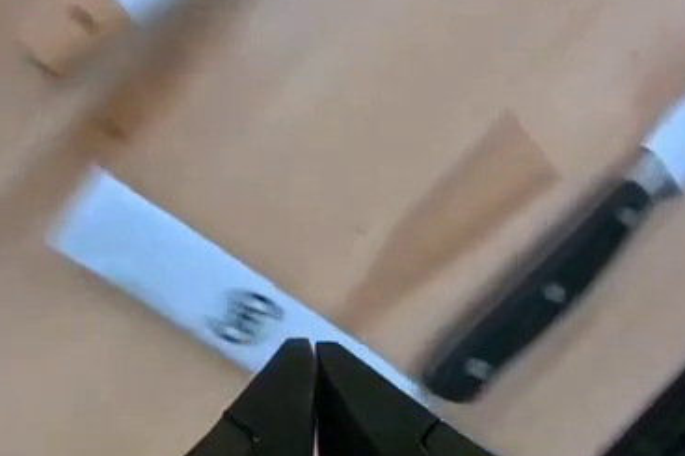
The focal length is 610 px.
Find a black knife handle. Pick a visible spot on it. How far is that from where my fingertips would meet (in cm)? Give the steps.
Where the fingertips would meet: at (309, 373), depth ≈ 11.0 cm
Black knife handle: at (533, 300), depth ≈ 20.4 cm
Ahead = object depth − fingertip depth = 20.4 − 11.0 = 9.4 cm
Right of the fingertips ≈ 8.5 cm
Down from the fingertips ≈ -0.8 cm
Distance = √(ahead² + right² + down²) = √(9.4² + 8.5² + (-0.8)²) = 12.7 cm
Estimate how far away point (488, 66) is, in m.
0.200
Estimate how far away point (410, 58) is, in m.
0.193
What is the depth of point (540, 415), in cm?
23.3
